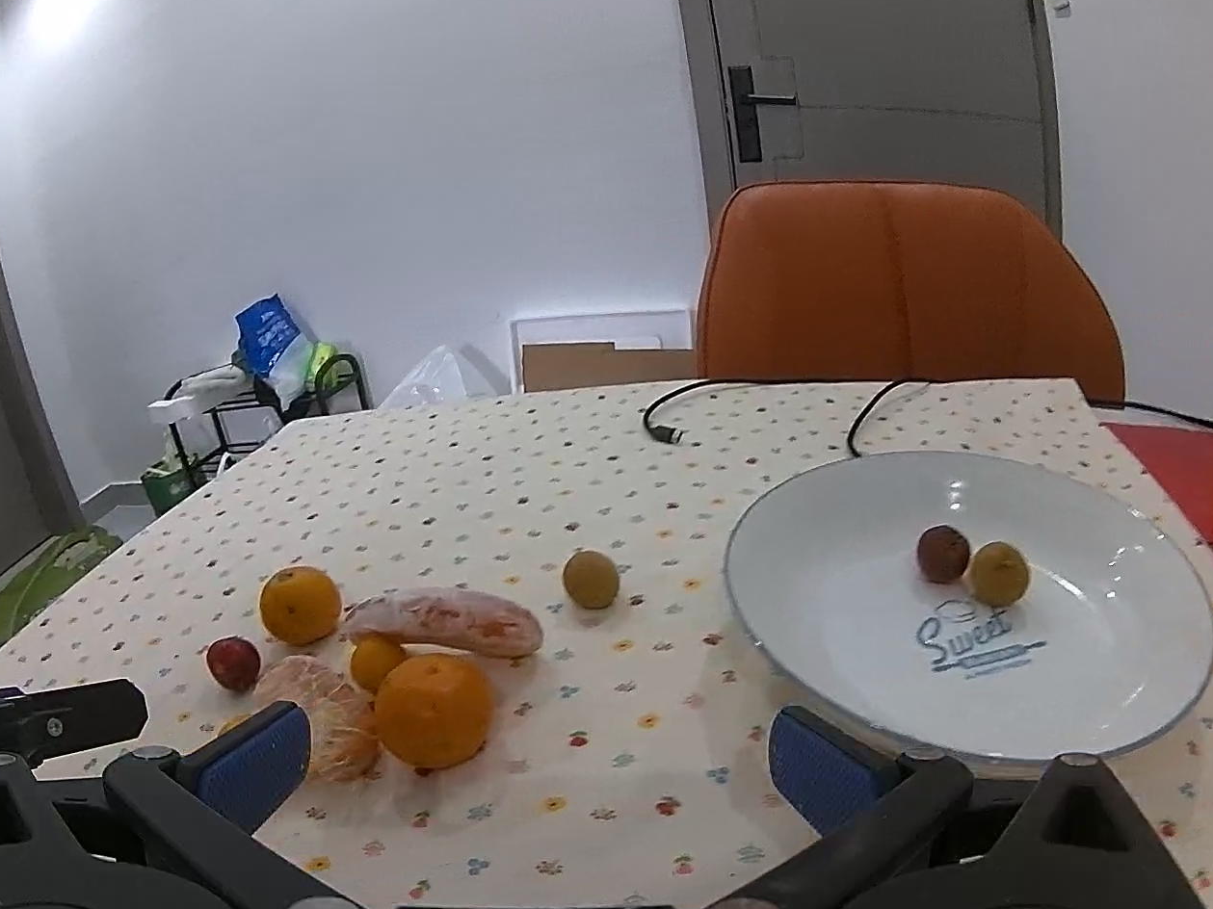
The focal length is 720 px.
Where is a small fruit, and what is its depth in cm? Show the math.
Position in the image: (299, 602)
Opposite edges: (287, 568), (312, 642)
Size in pixels = √((312 − 287)² + (642 − 568)²) = 78 px
Real size ≈ 3.6 cm
Distance = focal length × real size / size in pixels = 720 × 3.6 / 78 = 33.2 cm
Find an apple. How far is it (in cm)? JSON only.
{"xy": [234, 663], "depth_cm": 29.9}
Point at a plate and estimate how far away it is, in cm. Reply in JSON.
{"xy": [1101, 659], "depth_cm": 21.9}
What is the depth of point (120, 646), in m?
0.352
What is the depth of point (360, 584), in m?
0.373
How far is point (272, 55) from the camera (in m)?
1.572
